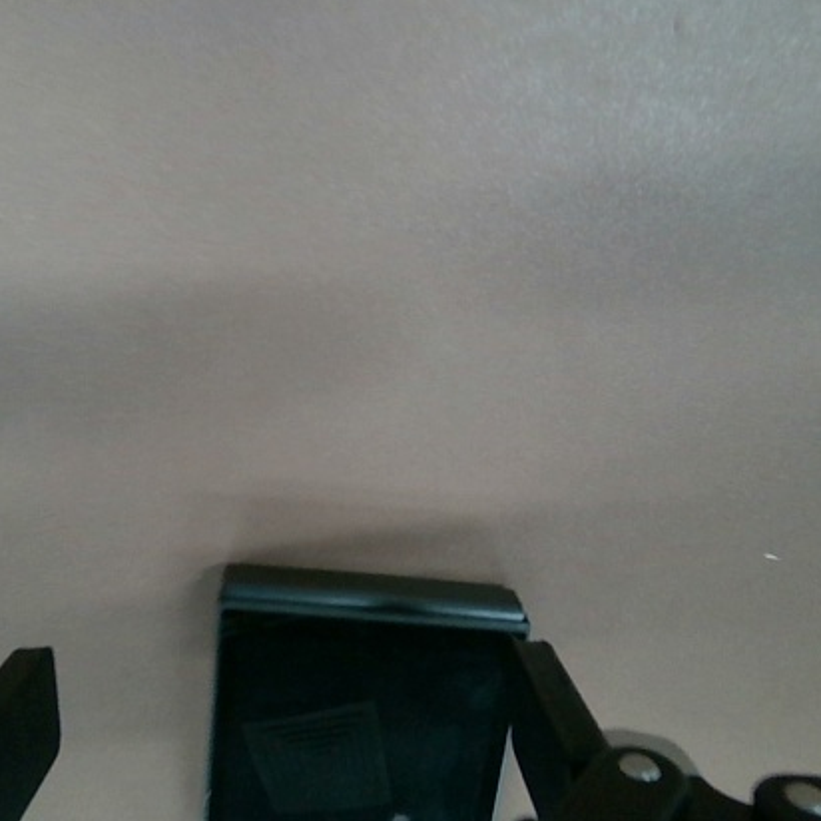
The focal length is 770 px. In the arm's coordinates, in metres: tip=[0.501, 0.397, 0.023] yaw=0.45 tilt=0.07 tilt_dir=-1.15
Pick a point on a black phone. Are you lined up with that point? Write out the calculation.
Black phone: at (363, 712)
Going straight down, the gripper lands at: (285, 658)
Gap right in the image ≈ 0.016 m
Gap up in the image ≈ -0.012 m
Image right, in the arm's axes = (cos(yaw), sin(yaw)) = (cos(0.45), sin(0.45)) = (0.900, 0.435)
Image up, in the arm's axes = (-sin(yaw), cos(yaw)) = (-0.435, 0.900)
Move = gap right × image right + gap up × image up = 0.016 × (0.900, 0.435) + (-0.012) × (-0.435, 0.900) = (0.020, -0.004) m
Target = tip + move = (0.501, 0.397) + (0.020, -0.004) = (0.521, 0.393) m
Distance to move = √(0.020² + (-0.004)²) = 0.02040 m
Lined up (within 0.02 m)? 0.02040 ≥ 0.02, so no
